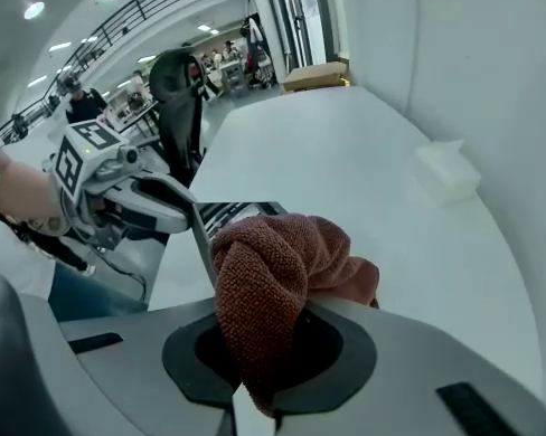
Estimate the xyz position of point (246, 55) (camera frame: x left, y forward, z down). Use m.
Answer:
(0.592, 2.791, -3.614)

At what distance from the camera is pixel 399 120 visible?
0.361 meters

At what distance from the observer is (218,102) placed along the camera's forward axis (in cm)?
337.9

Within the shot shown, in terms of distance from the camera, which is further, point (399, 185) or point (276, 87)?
point (276, 87)

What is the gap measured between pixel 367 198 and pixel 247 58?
4258 millimetres

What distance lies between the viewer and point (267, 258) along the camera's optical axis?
0.070 meters

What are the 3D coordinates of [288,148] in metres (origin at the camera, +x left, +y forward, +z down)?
(-0.036, 0.380, -0.166)

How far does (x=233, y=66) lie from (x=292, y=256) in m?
4.345

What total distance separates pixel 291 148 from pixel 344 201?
0.195 meters

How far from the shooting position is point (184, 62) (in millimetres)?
412

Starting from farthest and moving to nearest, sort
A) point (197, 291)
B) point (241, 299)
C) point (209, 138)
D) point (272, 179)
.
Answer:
1. point (209, 138)
2. point (272, 179)
3. point (197, 291)
4. point (241, 299)

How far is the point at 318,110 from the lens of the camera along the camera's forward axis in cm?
47.4

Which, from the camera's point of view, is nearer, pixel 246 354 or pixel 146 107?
pixel 246 354

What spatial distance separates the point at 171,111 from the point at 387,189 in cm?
57.6

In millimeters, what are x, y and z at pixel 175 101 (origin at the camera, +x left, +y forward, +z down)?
(297, 399, -348)

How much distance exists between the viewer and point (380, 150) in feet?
1.011

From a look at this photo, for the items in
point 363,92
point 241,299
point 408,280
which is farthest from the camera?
point 363,92

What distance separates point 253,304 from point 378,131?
46.5 centimetres

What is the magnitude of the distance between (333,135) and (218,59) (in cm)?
438.9

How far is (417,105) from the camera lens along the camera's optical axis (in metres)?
0.333

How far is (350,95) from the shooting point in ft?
1.667

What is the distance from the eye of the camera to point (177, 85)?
44.1cm

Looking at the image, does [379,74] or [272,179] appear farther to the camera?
[379,74]
